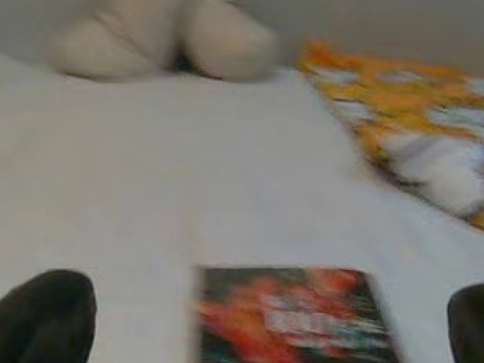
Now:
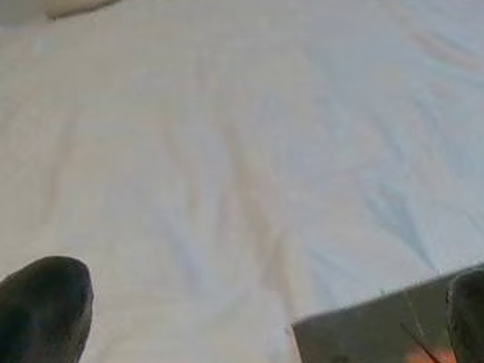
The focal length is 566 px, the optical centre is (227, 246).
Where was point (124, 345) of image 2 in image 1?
[117, 295]
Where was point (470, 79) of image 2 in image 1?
[325, 224]
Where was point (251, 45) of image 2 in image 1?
[211, 157]
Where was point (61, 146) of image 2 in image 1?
[72, 179]
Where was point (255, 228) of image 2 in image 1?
[194, 262]
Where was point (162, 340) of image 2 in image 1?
[138, 297]
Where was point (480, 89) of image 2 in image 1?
[328, 230]
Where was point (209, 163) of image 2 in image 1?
[173, 221]
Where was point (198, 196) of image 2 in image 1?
[164, 237]
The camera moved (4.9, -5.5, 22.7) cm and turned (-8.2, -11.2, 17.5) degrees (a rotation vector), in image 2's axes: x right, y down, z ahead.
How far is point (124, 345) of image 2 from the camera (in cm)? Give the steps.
In image 1: (117, 295)
Lens distortion: small
With the camera's turn undone = (117, 295) rotated by (8.2, 11.2, -17.5) degrees = (235, 228)
Parallax in y = 228 − 345 = -117 px
Pixels from centre = 228 − 246 = -18 px
Depth = (focal length × move down − pixels from centre × move ahead) ÷ parallax = (566 × (-5.5) − (-18) × 22.7) ÷ (-117) = (-3113 − (-408.6)) ÷ (-117) = -2704.4 ÷ (-117) = 23.1 cm
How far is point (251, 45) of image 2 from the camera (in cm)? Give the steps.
In image 1: (211, 157)
Lens distortion: small
With the camera's turn undone = (211, 157) rotated by (8.2, 11.2, -17.5) degrees = (282, 64)
Parallax in x = 282 − 251 = 31 px
Pixels from centre = 282 − 227 = 55 px
Depth = (focal length × move right − pixels from centre × move ahead) ÷ parallax = (566 × 4.9 − 55 × 22.7) ÷ 31 = (2773.4 − 1248.5) ÷ 31 = 1524.9 ÷ 31 = 49.2 cm
